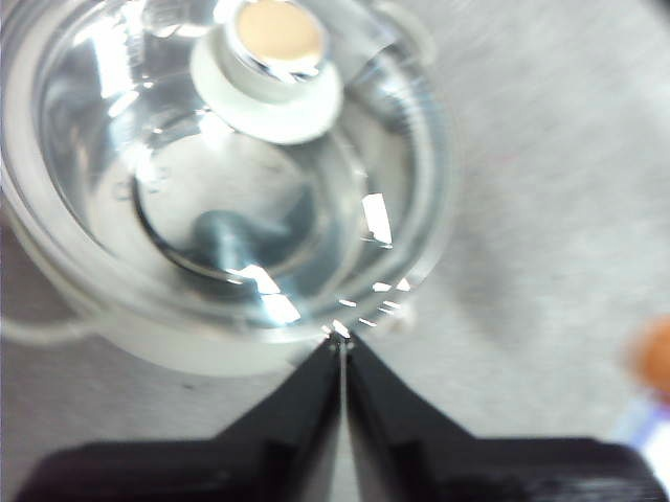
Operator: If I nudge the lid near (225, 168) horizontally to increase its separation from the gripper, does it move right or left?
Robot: Left
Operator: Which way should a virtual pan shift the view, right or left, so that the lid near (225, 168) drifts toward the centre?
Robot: Left
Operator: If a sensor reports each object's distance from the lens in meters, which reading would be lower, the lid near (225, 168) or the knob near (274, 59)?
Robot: The knob
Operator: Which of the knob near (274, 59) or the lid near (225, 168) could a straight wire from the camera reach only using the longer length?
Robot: The lid
